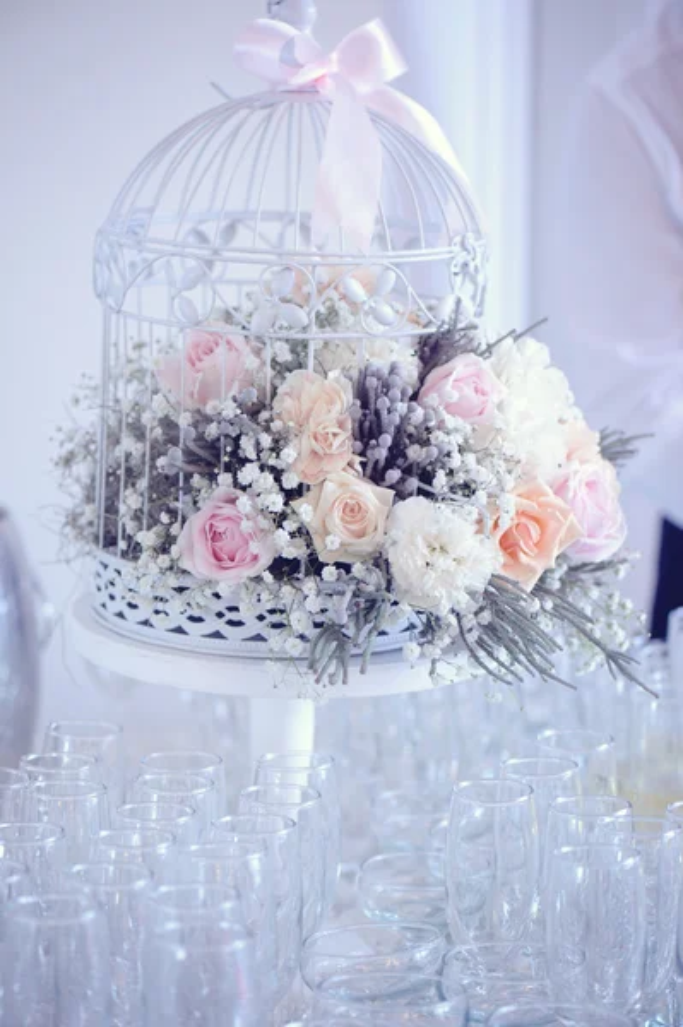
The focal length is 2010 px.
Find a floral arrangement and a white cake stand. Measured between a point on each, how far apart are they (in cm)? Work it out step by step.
Floral arrangement: pixel (365, 493), depth ≈ 126.3 cm
White cake stand: pixel (237, 678), depth ≈ 130.8 cm
Gap in the image plane ≈ 14.6 cm
Depth gap = 130.8 - 126.3 = 4.5 cm
Total distance = sqrt(gap in the image plane^2 + depth gap^2) = sqrt(14.6^2 + 4.5^2) = 15.3 cm
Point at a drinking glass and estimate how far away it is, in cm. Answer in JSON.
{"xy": [279, 882], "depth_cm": 116.9}
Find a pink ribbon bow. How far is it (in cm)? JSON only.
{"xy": [348, 113], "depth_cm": 136.0}
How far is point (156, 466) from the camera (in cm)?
135.2
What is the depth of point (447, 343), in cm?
136.0
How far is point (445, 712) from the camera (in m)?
1.583
